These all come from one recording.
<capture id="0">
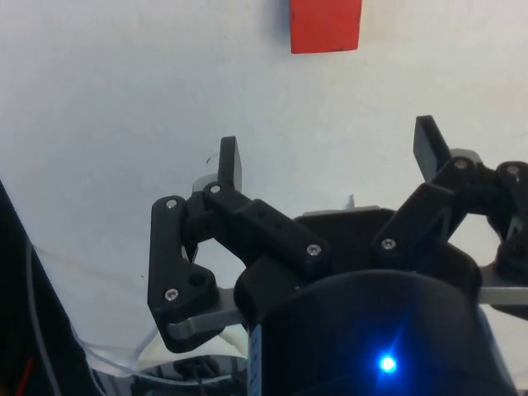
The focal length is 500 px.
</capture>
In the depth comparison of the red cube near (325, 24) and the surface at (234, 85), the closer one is the red cube near (325, 24).
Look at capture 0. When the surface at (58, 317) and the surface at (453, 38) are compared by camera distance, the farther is the surface at (58, 317).
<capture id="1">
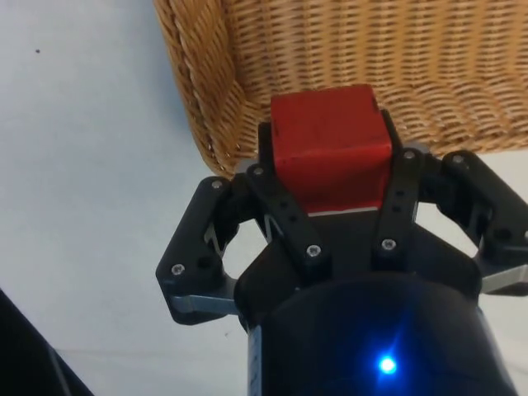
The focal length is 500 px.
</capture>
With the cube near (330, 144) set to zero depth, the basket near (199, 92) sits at 121 millimetres.
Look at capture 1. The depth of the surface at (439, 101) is 361 millimetres.
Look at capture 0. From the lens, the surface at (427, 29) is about 420 millimetres away.
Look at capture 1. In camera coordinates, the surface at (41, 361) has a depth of 727 millimetres.
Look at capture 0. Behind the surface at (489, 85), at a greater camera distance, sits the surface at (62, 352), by 321 millimetres.
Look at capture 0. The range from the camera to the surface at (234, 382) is 752 millimetres.
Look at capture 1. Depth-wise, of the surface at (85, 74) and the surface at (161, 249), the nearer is the surface at (85, 74).
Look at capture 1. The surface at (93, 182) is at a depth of 440 millimetres.
